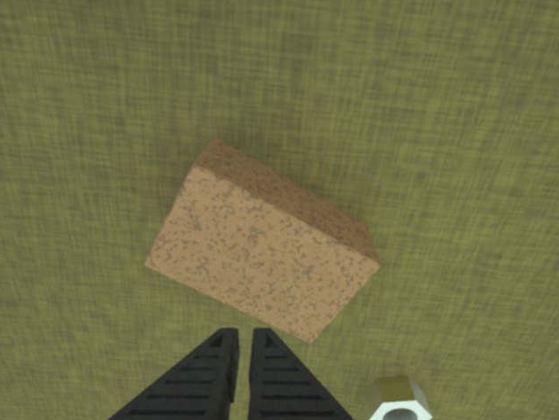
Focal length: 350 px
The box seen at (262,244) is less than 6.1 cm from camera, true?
No.
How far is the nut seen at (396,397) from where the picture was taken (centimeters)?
Roughly 20.6 cm from the viewpoint.
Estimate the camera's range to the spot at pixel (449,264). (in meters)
Maybe 0.180 m.
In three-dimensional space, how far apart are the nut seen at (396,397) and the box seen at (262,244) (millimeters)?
It comes to 139 mm.
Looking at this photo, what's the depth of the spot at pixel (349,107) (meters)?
About 0.147 m from the camera.
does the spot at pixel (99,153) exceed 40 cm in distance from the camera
No.
